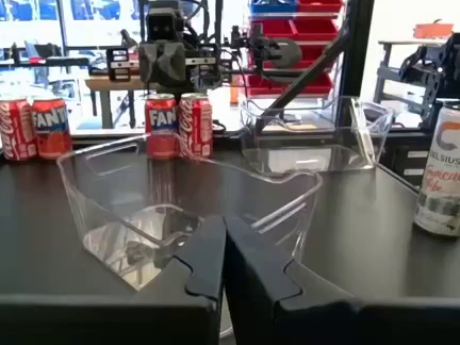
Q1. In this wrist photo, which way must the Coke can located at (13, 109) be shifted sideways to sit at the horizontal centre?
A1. Right.

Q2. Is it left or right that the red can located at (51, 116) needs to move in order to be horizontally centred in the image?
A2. Right.

